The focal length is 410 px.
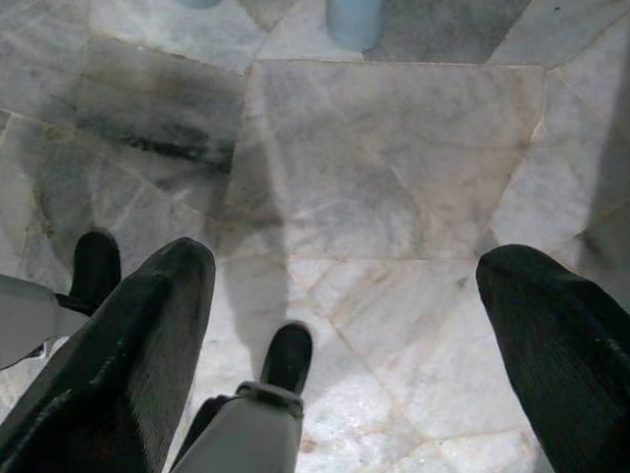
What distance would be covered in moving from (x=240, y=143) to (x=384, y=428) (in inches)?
19.67

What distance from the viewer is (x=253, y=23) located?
657 mm

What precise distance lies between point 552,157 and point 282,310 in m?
0.488

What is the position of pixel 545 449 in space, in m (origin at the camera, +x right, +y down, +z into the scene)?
(0.043, 0.040, 0.078)

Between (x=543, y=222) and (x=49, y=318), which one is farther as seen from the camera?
(x=543, y=222)

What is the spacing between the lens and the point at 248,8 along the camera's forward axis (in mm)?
657

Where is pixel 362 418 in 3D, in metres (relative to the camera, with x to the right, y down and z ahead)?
(0.073, 0.281, 0.643)

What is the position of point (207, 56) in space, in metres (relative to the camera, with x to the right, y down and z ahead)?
(-0.173, -0.289, 0.657)

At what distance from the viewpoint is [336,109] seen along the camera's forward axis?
2.147ft

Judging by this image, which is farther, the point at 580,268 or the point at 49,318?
the point at 580,268

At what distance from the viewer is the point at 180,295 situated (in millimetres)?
77

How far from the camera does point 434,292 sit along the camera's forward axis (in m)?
0.647

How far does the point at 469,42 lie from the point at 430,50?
63 millimetres

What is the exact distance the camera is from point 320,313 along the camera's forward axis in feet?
2.124

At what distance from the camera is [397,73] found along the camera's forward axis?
655 mm

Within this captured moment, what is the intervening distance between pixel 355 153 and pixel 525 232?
29.5 centimetres

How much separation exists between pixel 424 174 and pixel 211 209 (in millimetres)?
341

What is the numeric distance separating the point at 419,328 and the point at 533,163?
0.317 m

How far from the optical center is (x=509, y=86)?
65.4 cm

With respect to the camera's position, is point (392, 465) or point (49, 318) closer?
point (49, 318)

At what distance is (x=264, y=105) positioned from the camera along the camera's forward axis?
2.149 feet
